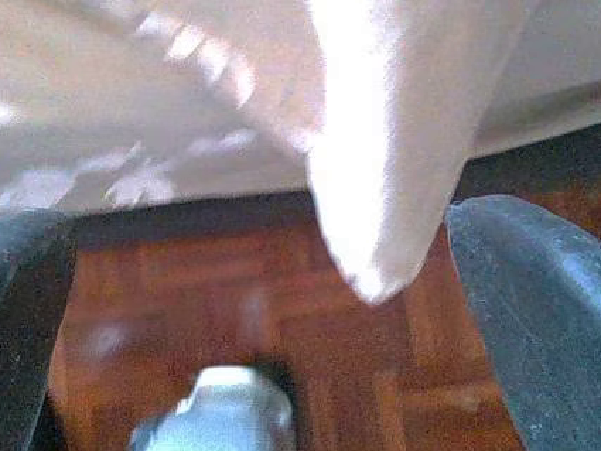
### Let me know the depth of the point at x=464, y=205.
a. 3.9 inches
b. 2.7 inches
a

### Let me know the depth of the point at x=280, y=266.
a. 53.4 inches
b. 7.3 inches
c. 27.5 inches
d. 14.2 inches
c

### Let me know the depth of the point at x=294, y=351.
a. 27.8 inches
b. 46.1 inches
a

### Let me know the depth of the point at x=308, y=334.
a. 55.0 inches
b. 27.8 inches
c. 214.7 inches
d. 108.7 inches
b

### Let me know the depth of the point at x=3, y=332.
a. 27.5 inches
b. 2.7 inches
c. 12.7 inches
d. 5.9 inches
b

